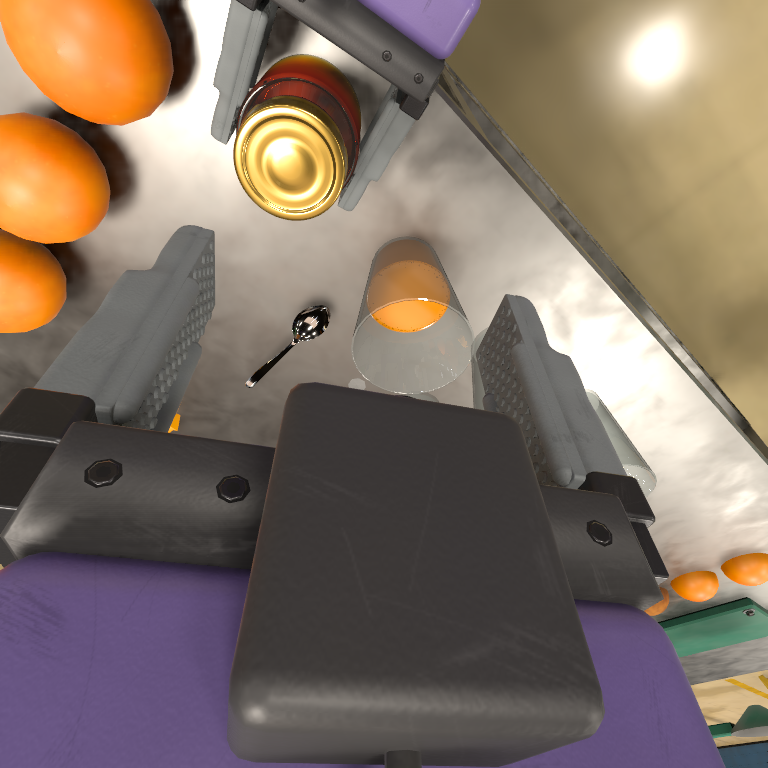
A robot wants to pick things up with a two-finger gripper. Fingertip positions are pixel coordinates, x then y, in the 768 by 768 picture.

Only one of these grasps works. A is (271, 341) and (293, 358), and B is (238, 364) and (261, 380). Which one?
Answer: A

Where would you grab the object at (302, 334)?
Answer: [[277, 334], [301, 349]]

